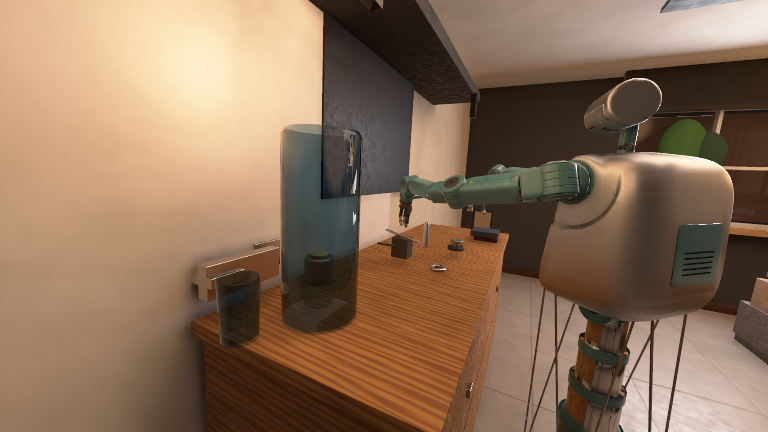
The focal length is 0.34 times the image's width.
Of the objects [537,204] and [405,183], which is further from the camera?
[537,204]

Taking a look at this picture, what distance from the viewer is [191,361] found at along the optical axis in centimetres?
81.3

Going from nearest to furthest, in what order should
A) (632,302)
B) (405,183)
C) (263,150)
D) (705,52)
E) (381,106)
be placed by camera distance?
(632,302) < (263,150) < (405,183) < (381,106) < (705,52)

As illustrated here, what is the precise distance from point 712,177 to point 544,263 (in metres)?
0.418

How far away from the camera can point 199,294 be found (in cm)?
77.6

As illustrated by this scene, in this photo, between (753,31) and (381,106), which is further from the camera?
(753,31)

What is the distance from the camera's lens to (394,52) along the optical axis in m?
1.471

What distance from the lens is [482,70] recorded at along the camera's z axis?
329.5 cm

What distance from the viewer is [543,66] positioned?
309.1 centimetres

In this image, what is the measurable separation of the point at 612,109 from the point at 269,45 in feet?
3.371

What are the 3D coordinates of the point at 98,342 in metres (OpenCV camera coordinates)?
(-0.630, 0.279, 0.623)

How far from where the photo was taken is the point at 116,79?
0.601 metres

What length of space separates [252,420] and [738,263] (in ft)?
15.536

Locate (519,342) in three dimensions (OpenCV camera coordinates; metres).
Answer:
(1.118, 1.044, 2.330)

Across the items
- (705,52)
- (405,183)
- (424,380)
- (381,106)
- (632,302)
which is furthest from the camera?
(705,52)

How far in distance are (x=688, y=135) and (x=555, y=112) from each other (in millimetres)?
1270

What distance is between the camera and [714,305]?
3091 millimetres

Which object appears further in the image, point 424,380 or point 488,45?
point 488,45

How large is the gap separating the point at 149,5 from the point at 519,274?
14.111 ft

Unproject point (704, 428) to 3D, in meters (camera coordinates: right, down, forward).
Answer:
(1.799, 1.193, 1.585)

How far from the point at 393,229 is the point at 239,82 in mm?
1409

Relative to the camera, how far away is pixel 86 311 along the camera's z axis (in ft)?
1.967

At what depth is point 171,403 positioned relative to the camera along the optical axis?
0.776 m
